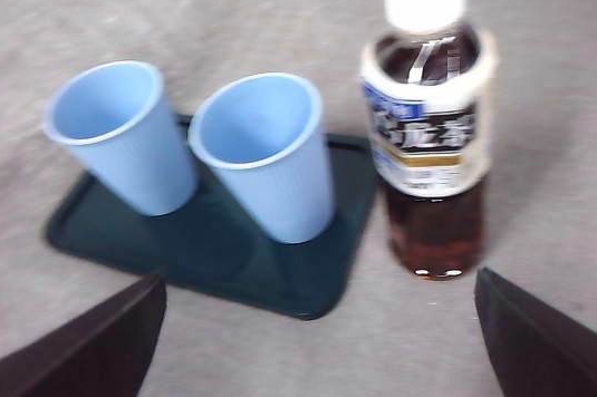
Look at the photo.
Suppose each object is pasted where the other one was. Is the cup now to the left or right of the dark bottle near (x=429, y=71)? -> right
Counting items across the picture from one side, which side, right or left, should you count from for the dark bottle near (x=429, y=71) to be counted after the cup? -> left
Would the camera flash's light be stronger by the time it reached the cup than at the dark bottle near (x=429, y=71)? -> no
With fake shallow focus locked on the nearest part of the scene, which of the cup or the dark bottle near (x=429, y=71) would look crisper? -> the dark bottle
